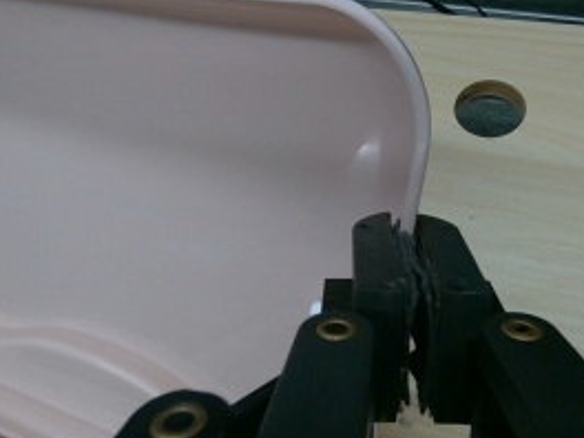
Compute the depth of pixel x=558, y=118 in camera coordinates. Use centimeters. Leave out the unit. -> 30.4
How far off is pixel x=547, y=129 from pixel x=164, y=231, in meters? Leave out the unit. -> 0.256
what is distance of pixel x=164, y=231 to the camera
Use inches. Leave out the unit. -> 7.3
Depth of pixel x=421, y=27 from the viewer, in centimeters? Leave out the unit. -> 36.7
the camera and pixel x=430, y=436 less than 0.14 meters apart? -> no
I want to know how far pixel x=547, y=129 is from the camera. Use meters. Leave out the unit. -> 0.303
